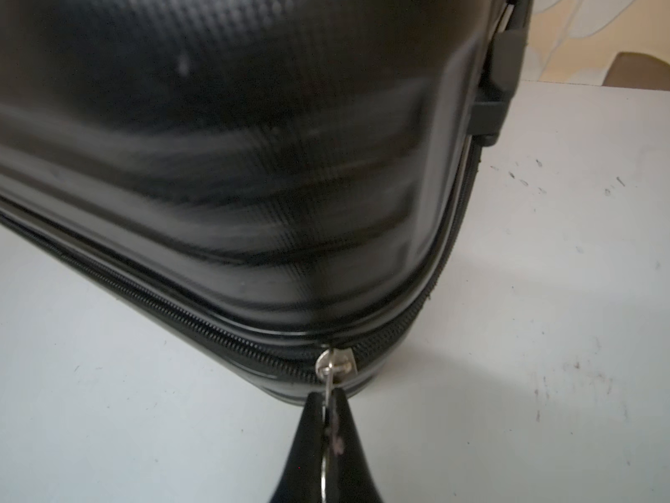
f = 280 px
Kindly provide the distance between the surface at <649, 91> and the surface at <517, 339>. Use a full sentence.
Answer:
The straight-line distance between the surface at <649, 91> and the surface at <517, 339> is 45.6 cm.
Kindly provide the distance between the surface at <367, 434> and the surface at <502, 359>. Use a full sentence.
Answer:
The straight-line distance between the surface at <367, 434> and the surface at <502, 359> is 10.5 cm.
Kindly provide the distance between the surface at <580, 408> and the surface at <593, 189>. Use a full sentence.
Answer:
The straight-line distance between the surface at <580, 408> and the surface at <593, 189> is 21.9 cm.
The surface at <580, 408>: less than 10 cm from camera? Answer yes or no.
Answer:
No.
Depth reading at the surface at <367, 434>? Use a full sentence.
Answer:
The image puts the surface at <367, 434> at a depth of 17.8 cm.
Pick the nearer of the surface at <385, 440> and the surface at <593, 189>. Use a full sentence.
Answer:
Of the surface at <593, 189> and the surface at <385, 440>, the one nearer the lens is the surface at <385, 440>.
Are the camera and the surface at <649, 91> separated by more than 30 cm? Answer yes or no.
Answer:
Yes.
depth from camera for the surface at <517, 339>
Use a full sentence.
Answer:
In this image, the depth of the surface at <517, 339> is roughly 21.2 cm.
